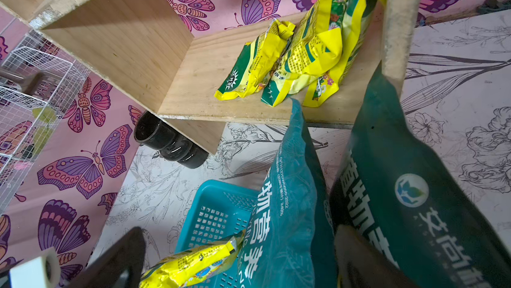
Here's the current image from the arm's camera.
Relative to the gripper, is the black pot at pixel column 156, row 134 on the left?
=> yep
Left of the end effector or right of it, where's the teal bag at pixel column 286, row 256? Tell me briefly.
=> Right!
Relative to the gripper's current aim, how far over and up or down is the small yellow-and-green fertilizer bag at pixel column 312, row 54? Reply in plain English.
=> 6.2 cm to the right and 5.5 cm up, then it's aligned.
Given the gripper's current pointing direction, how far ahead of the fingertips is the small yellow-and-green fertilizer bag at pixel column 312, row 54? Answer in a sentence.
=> The small yellow-and-green fertilizer bag at pixel column 312, row 54 is 12.9 cm ahead.
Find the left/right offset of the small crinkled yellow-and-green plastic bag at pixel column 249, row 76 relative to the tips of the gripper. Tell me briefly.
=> 0.8 cm to the right.
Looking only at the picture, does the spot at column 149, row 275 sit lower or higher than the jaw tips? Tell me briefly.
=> In the picture, the spot at column 149, row 275 appears lower than the jaw tips.
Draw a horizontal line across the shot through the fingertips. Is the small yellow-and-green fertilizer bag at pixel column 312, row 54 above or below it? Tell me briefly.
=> In the shot, the small yellow-and-green fertilizer bag at pixel column 312, row 54 is above the fingertips.
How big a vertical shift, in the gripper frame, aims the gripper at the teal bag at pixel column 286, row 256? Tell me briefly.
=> Moving 5.7 cm down aligns it.
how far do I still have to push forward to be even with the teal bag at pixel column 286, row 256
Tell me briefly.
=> That'd be 2.9 cm.
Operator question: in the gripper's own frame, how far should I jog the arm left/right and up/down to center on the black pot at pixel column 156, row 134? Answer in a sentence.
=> Move the gripper 19.1 cm to the left and 13.9 cm down.
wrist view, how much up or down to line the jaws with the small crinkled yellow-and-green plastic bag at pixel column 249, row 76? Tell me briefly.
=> Go 2.0 cm up.
